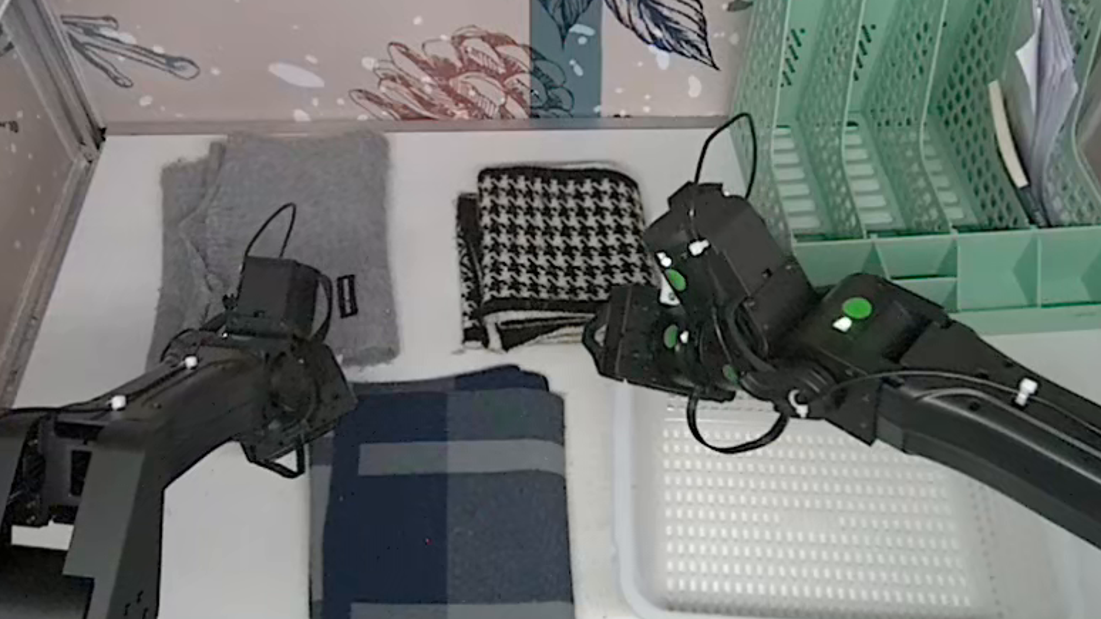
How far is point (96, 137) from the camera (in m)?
1.268
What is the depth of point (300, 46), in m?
1.207
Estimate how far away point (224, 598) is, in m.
0.877
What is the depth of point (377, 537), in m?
0.890
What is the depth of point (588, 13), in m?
1.186
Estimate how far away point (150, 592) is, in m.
0.517
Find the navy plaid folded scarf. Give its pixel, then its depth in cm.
(447, 602), 85.7 cm
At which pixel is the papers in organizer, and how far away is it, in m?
(1032, 111), 0.942 m
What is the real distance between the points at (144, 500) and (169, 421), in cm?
7.4
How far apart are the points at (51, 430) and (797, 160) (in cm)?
89.0
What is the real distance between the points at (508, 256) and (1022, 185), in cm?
49.4
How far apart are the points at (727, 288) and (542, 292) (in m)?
0.438
